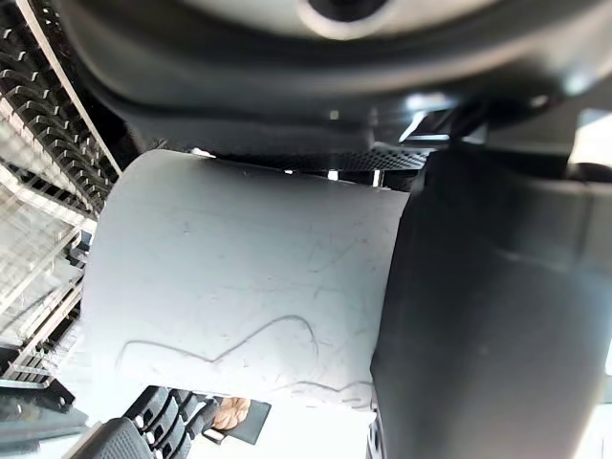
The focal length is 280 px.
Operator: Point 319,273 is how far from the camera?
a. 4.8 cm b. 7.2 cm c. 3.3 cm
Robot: b
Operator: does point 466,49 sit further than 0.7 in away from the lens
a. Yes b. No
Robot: a
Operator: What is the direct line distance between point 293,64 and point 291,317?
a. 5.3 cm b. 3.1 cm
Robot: a
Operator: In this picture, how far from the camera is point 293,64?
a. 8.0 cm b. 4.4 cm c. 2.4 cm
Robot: b
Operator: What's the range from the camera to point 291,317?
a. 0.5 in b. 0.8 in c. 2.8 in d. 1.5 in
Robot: c
